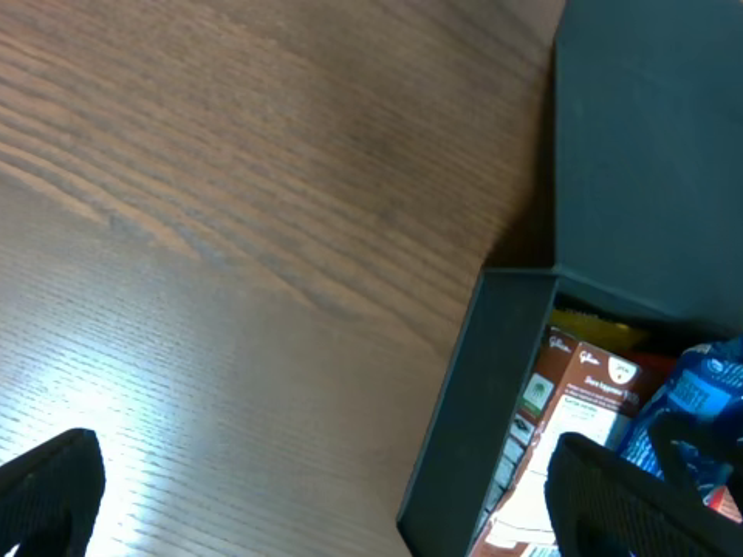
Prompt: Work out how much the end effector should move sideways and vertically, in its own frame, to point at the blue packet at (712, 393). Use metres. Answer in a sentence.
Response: In the end effector's frame, pointing the fingers straight at the blue packet at (712, 393) calls for a shift of 0.186m to the right and 0.080m down.

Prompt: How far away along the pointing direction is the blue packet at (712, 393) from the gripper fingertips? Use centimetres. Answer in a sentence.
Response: The approach depth from the fingertips to the blue packet at (712, 393) is about 11.8cm.

